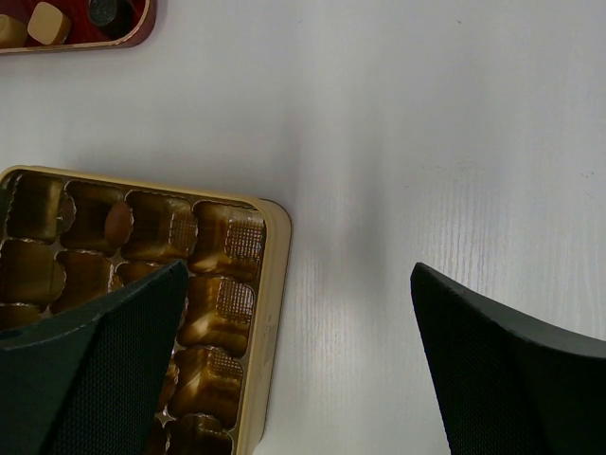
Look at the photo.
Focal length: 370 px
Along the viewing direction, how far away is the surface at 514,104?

I'd say 22.5 cm.

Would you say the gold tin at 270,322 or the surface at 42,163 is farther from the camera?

My answer is the surface at 42,163.

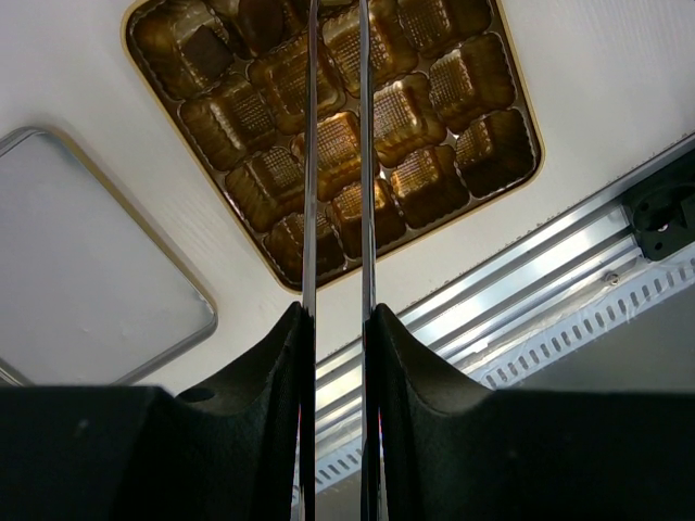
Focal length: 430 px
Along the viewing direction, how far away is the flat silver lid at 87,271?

I'd say 31.2 cm.

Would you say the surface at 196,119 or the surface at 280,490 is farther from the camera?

My answer is the surface at 196,119.

